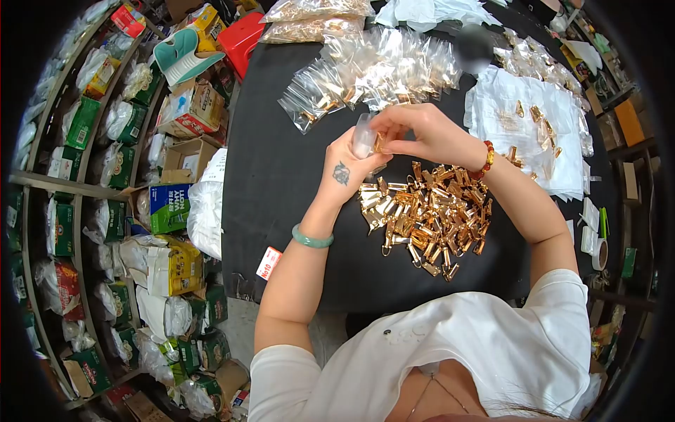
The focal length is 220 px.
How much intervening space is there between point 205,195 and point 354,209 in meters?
0.30

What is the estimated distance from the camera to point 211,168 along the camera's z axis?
0.41 m

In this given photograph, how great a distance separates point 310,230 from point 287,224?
0.07 meters

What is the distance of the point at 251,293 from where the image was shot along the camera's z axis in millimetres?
349

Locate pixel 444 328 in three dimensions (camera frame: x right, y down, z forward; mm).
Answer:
(110, 111, 182)

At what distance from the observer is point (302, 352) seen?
22.7 cm

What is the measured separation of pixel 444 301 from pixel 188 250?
1.02 m

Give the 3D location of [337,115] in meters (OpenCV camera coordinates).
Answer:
(0.001, -0.191, 0.358)

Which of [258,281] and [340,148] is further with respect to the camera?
[258,281]

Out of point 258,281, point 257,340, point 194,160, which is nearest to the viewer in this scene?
point 257,340

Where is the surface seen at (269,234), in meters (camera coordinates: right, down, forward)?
(-0.112, 0.023, 0.351)

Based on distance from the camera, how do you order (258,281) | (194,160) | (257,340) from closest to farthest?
(257,340) < (258,281) < (194,160)

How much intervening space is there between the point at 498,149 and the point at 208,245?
0.62 m

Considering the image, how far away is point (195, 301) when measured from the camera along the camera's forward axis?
84.5cm

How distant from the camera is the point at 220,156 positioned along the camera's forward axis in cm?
42.4

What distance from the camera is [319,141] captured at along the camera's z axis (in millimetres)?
359

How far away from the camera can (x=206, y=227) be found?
0.40 metres

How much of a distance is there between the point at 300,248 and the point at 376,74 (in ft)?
1.09

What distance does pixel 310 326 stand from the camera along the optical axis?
3.470ft

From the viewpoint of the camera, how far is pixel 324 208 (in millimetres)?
289

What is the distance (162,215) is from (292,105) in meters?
0.81

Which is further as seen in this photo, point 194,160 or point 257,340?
point 194,160

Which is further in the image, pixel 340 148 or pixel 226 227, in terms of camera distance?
pixel 226 227
